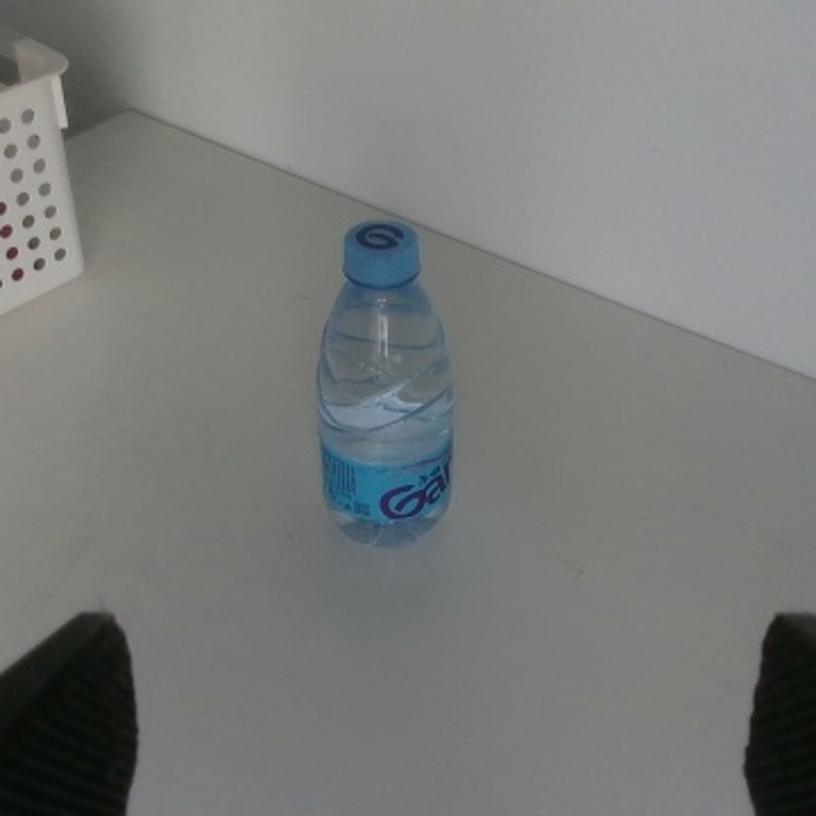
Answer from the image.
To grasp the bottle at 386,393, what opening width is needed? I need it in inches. 2.3
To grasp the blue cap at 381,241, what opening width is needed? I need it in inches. 1.2
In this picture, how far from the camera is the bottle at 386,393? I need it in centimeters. 44.0
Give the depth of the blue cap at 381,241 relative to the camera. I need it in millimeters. 428
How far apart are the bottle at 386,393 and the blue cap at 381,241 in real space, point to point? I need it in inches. 2.5
